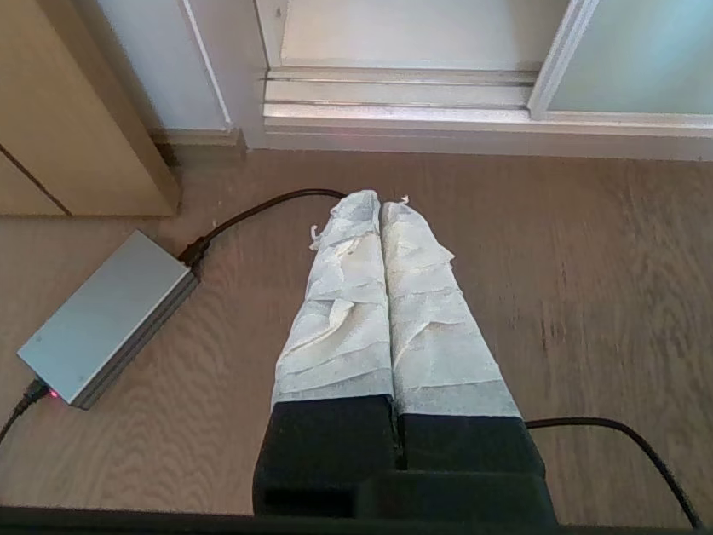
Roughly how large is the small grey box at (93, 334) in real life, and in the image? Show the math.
Actual size: about 20.8 cm
Edge pixels: (48, 384), (169, 253)
Apparent size = sqrt((169 - 48)^2 + (384 - 253)^2) = 178 px
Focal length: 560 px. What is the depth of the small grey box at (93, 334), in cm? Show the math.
Depth = focal length * actual size / apparent size = 560 * 20.8 / 178 = 65.4 cm
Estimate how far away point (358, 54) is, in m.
0.83
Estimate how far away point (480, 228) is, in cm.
78.4
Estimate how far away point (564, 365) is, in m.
0.70
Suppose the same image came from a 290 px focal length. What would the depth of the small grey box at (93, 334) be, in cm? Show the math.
Depth = focal length * actual size / apparent size = 290 * 20.8 / 178 = 33.9 cm
